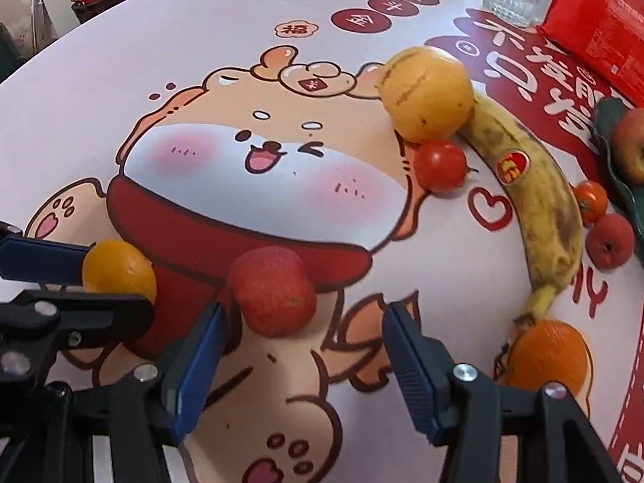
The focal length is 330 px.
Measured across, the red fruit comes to 3 cm.
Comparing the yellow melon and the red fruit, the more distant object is the yellow melon.
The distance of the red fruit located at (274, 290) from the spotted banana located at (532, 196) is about 13 cm.
